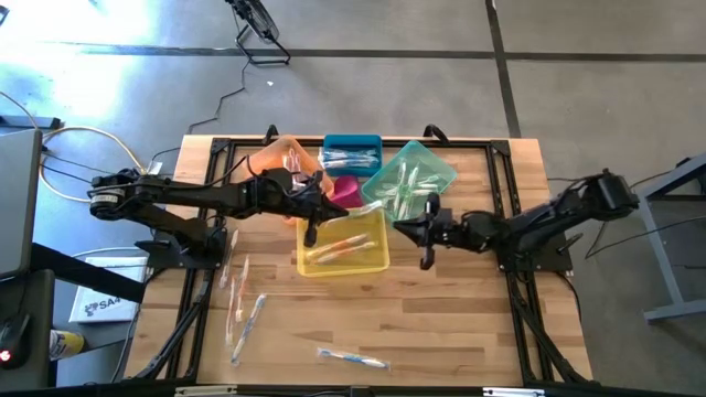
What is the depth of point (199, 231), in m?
0.904
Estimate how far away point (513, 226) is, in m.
0.799
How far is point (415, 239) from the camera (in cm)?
84.3
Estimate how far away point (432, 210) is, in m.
0.865
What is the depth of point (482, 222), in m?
0.749
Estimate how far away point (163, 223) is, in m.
0.809
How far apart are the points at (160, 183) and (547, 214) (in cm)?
79.6
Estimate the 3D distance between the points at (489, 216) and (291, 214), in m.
0.438
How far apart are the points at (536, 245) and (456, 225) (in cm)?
23.7
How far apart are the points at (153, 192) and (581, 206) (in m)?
0.842
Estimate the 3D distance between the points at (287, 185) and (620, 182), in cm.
66.7
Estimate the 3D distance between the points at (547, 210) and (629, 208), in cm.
14.0
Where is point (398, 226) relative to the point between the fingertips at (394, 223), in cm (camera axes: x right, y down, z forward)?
1.0, 0.7, -0.8
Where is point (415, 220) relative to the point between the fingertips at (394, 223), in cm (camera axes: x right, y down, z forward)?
4.9, -0.8, -0.4
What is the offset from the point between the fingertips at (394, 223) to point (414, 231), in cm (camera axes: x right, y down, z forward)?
4.4, 1.7, -2.0
